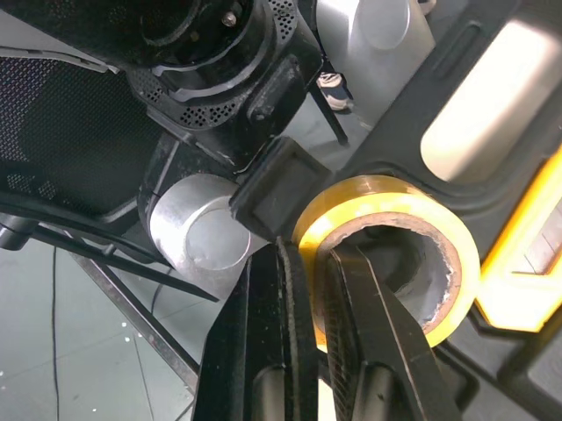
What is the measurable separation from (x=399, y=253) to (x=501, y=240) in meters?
0.04

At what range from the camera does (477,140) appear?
0.430ft

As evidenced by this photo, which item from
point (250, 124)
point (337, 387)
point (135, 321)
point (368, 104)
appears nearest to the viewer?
point (337, 387)

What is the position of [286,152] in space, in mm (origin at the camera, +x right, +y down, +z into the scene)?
(2, -22, 126)

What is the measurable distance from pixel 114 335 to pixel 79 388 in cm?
16.6

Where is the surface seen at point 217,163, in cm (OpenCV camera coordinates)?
(-5.6, -4.2, 30.1)

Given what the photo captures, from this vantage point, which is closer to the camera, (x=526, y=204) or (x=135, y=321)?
(x=526, y=204)

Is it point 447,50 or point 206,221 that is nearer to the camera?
point 447,50

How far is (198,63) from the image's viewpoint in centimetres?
21.3

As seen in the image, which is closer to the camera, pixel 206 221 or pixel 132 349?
pixel 206 221

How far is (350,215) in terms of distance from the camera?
0.276 feet

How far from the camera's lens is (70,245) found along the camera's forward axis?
65.8 cm

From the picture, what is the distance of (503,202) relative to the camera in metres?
0.12

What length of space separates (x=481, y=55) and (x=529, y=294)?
0.290 feet

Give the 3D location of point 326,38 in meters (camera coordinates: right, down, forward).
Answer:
(0.042, -0.160, 0.315)

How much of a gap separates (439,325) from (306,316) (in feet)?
0.17

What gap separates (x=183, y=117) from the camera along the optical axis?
258 mm

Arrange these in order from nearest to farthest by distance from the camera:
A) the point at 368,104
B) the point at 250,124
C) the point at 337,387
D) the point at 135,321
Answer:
the point at 337,387 → the point at 250,124 → the point at 368,104 → the point at 135,321

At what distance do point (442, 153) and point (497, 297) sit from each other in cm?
5.6

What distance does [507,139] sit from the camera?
129 mm

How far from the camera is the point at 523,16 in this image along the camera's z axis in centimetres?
13.6

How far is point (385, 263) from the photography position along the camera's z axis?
0.11m

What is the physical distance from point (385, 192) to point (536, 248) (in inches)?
2.53
